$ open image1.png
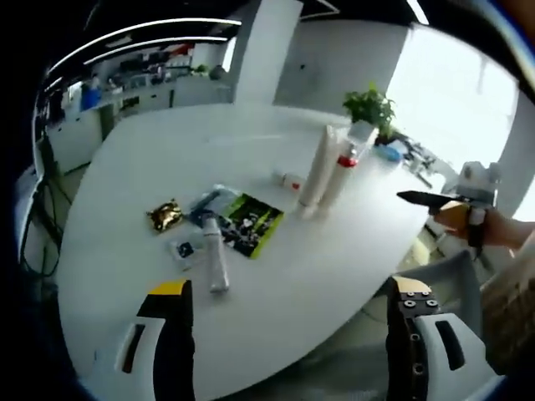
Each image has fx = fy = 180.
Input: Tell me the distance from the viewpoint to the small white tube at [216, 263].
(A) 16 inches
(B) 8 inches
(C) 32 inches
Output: B
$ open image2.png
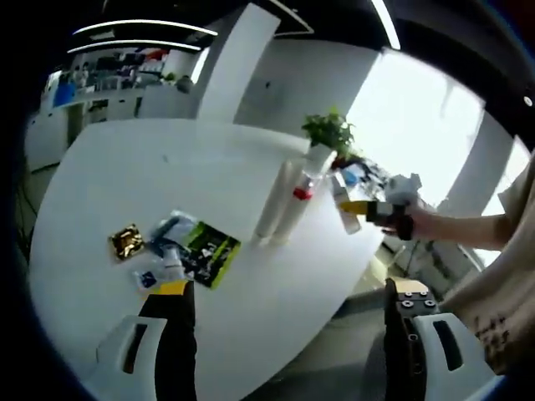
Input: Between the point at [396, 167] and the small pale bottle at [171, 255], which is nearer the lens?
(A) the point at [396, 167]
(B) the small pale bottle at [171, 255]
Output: B
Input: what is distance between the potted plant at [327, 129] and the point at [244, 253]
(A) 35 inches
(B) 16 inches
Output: A
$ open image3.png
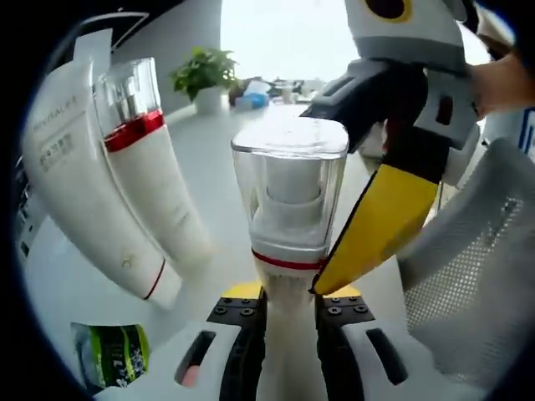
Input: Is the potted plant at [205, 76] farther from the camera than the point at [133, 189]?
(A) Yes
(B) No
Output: A
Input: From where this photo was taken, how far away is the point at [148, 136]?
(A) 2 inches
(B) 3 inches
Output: B
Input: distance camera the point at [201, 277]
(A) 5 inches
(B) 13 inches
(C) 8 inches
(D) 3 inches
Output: A
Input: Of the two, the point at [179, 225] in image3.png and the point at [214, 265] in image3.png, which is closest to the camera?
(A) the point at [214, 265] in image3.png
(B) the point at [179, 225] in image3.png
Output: B
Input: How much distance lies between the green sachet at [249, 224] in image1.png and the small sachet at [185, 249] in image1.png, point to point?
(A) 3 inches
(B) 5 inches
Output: B
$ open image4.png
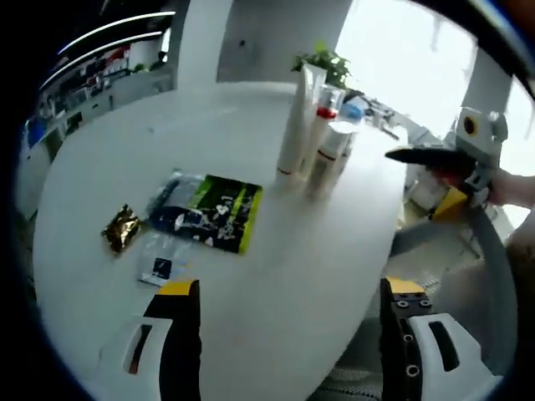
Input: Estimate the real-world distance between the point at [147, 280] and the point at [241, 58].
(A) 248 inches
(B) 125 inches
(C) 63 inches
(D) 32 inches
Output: B
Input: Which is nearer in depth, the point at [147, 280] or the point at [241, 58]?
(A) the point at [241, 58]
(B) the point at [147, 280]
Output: B
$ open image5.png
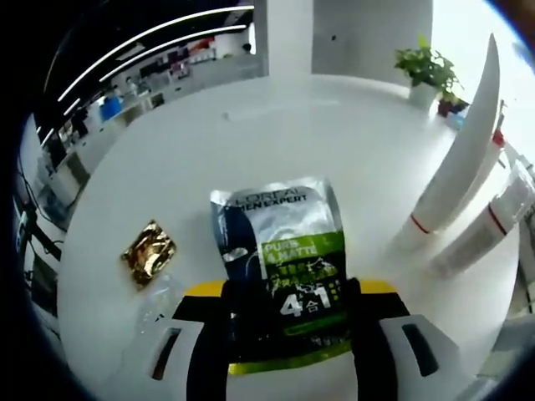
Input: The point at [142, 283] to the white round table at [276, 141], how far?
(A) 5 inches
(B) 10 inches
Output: B
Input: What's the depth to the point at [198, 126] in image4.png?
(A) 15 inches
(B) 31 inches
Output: A
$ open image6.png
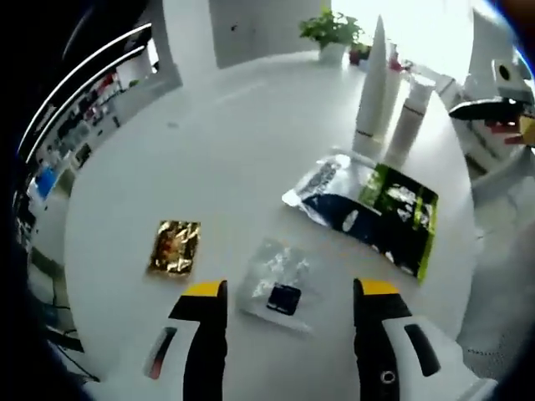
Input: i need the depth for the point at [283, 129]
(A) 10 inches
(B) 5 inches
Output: A
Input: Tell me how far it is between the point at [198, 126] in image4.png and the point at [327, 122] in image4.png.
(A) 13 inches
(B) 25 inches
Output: A
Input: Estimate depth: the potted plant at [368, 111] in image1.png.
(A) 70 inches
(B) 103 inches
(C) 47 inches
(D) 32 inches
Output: D
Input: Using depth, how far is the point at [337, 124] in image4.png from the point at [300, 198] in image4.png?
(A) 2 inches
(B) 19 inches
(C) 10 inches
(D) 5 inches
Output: D
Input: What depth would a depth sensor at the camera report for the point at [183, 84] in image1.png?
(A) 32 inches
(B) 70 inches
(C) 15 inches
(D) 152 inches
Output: A
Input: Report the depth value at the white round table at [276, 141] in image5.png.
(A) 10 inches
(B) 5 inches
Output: A
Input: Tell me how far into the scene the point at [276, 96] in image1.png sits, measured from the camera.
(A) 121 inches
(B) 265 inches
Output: A
